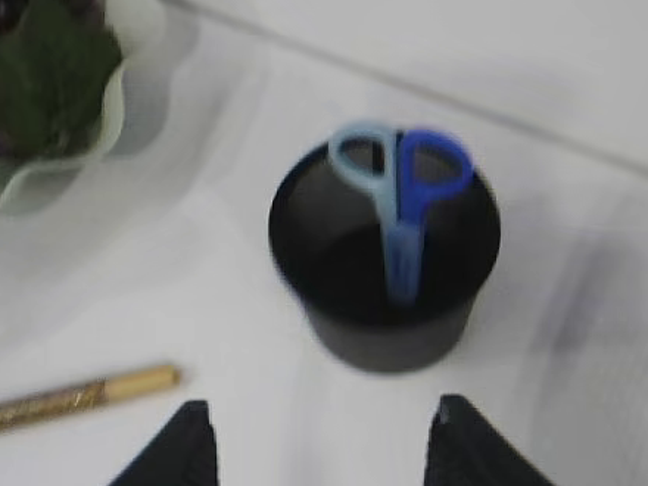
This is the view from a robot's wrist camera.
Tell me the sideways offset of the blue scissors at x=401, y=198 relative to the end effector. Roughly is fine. I'd say 4 centimetres right.
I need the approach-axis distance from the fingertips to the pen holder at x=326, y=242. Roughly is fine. Approximately 22 centimetres.
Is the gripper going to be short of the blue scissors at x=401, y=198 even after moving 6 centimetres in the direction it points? Yes.
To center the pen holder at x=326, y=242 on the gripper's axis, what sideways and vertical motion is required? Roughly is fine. It's 1 centimetre right and 6 centimetres down in the gripper's frame.
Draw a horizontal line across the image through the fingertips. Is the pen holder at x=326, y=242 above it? Yes.
